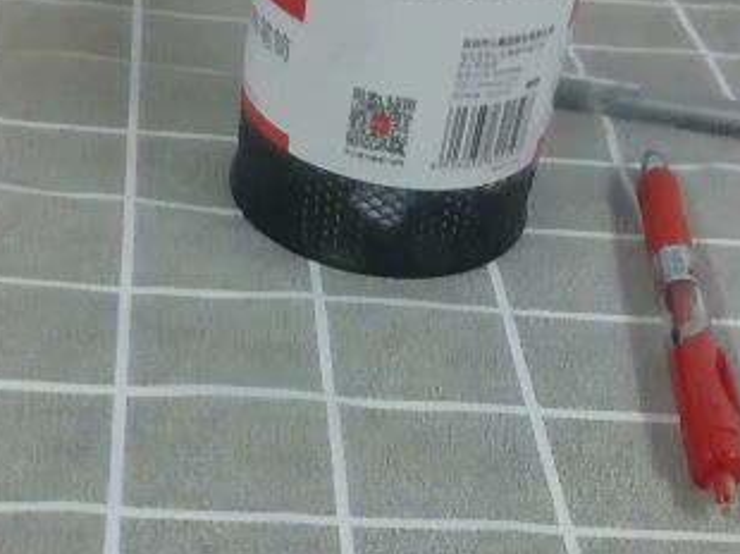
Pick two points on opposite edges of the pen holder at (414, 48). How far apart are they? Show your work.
Real size ~ 7.7 cm
Edge pixels: (247, 31), (561, 60)
Size in the image = sqrt((561 - 247)**2 + (60 - 31)**2) = 315 px
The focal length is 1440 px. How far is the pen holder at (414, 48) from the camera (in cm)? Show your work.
Distance = focal length * real size / size in the image = 1440 * 7.7 / 315 = 35.2 cm
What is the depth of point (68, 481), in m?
0.305
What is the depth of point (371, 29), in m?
0.334
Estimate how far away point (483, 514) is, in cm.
31.0
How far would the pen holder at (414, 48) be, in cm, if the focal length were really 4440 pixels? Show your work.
Distance = focal length * real size / size in the image = 4440 * 7.7 / 315 = 108.5 cm
